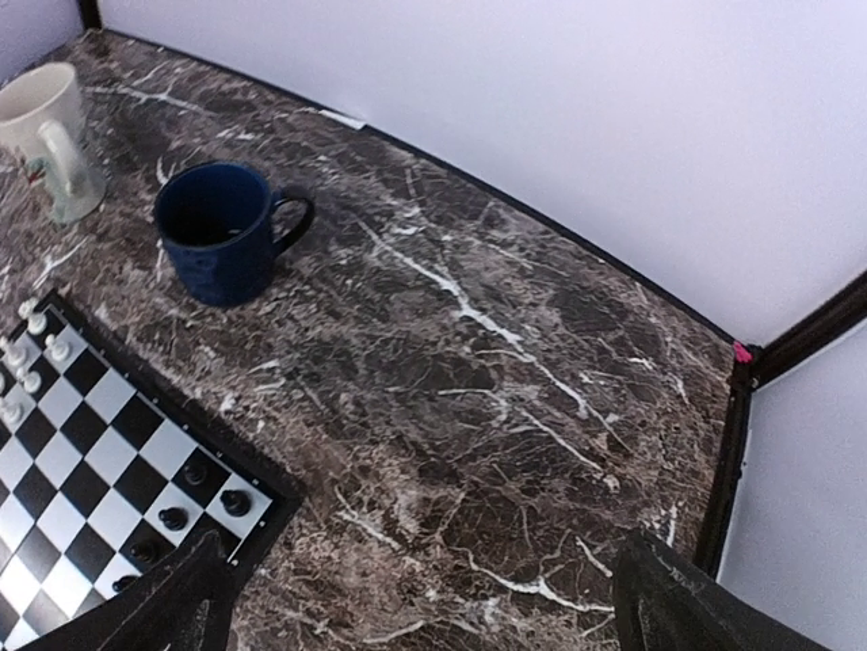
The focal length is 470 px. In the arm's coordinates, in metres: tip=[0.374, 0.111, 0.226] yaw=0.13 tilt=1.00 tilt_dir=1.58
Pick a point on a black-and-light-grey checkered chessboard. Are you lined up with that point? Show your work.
Black-and-light-grey checkered chessboard: pixel (100, 453)
Where the gripper would land if lowered straight down: (360, 572)
Offset right in the image ≈ -0.189 m
Offset up in the image ≈ 0.055 m
Image right, in the arm's axes = (cos(yaw), sin(yaw)) = (cos(0.13), sin(0.13)) = (0.992, 0.130)
Image up, in the arm's axes = (-sin(yaw), cos(yaw)) = (-0.130, 0.992)
Move = offset right × image right + offset up × image up = -0.189 × (0.992, 0.130) + 0.055 × (-0.130, 0.992) = (-0.195, 0.030) m
Target = tip + move = (0.374, 0.111) + (-0.195, 0.030) = (0.179, 0.141) m
Length of the move = √((-0.195)² + 0.030²) = 0.197 m
Lined up (within 0.02 m)? 0.197 ≥ 0.02, so no
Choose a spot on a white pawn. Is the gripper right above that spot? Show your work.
White pawn: pixel (58, 349)
Where the gripper would land if lowered straight down: (360, 572)
Offset right in the image ≈ -0.254 m
Offset up in the image ≈ 0.129 m
Image right, in the arm's axes = (cos(yaw), sin(yaw)) = (cos(0.13), sin(0.13)) = (0.992, 0.130)
Image up, in the arm's axes = (-sin(yaw), cos(yaw)) = (-0.130, 0.992)
Move = offset right × image right + offset up × image up = -0.254 × (0.992, 0.130) + 0.129 × (-0.130, 0.992) = (-0.269, 0.095) m
Target = tip + move = (0.374, 0.111) + (-0.269, 0.095) = (0.105, 0.206) m
Length of the move = √((-0.269)² + 0.095²) = 0.285 m
Lined up (within 0.02 m)? 0.285 ≥ 0.02, so no
